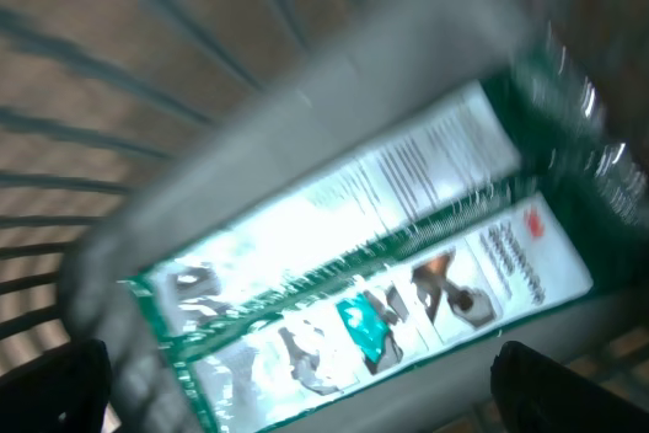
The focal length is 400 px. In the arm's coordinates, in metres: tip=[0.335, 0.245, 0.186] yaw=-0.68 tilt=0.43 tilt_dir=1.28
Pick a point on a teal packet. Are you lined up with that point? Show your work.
Teal packet: at (484, 219)
Spot straight below the gripper: (338, 261)
Gap right in the image ≈ 0.085 m
Gap up in the image ≈ 0.028 m
Image right, in the arm's axes = (cos(yaw), sin(yaw)) = (cos(-0.68), sin(-0.68)) = (0.778, -0.629)
Image up, in the arm's axes = (-sin(yaw), cos(yaw)) = (0.629, 0.778)
Move = gap right · image right + gap up · image up = 0.085 · (0.778, -0.629) + 0.028 · (0.629, 0.778) = (0.084, -0.032) m
Goal = tip + move = (0.335, 0.245) + (0.084, -0.032) = (0.419, 0.213) m
Distance to move = √(0.084² + (-0.032)²) = 0.090 m
Lined up (within 0.02 m)? 0.090 ≥ 0.02, so no
